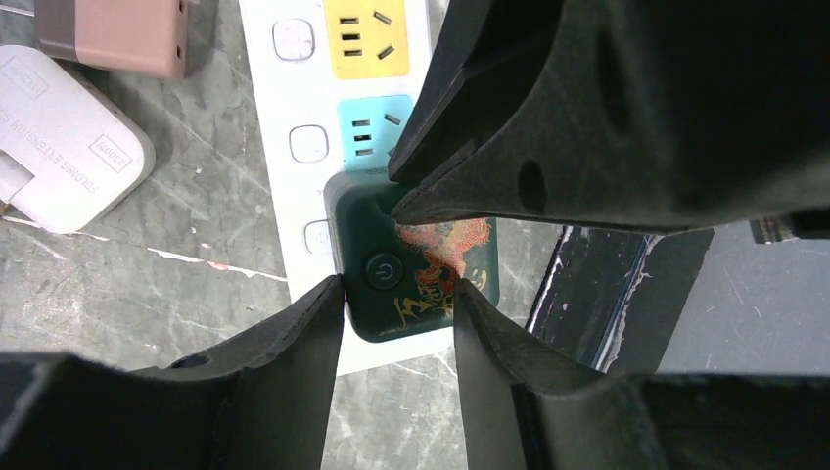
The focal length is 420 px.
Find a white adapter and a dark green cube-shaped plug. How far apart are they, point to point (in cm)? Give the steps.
White adapter: at (76, 151), depth ≈ 17.0 cm
Dark green cube-shaped plug: at (401, 263), depth ≈ 14.2 cm
Difference across the image ≈ 14.0 cm
Depth difference = 17.0 - 14.2 = 2.8 cm
Total distance = sqrt(difference across the image^2 + depth difference^2) = sqrt(14.0^2 + 2.8^2) = 14.3 cm
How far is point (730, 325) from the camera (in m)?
0.32
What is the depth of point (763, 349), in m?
0.34
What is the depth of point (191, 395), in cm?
5.0
